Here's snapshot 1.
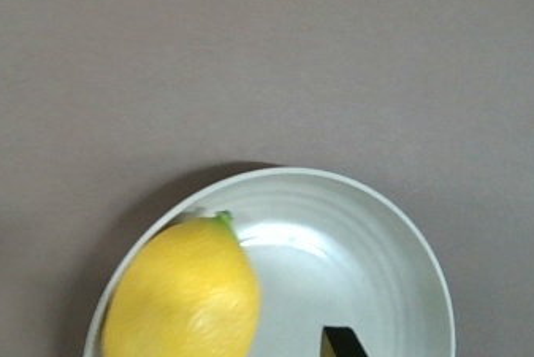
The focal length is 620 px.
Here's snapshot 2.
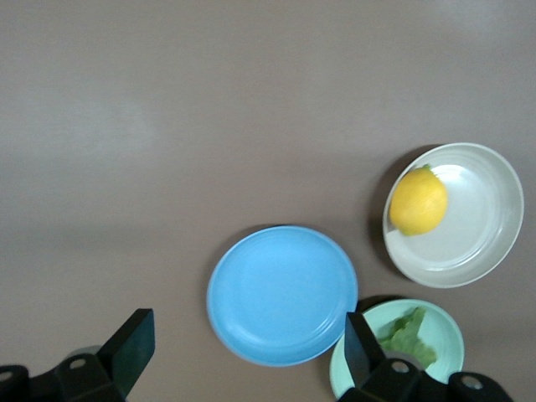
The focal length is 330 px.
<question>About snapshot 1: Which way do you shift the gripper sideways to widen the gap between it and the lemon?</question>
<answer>left</answer>
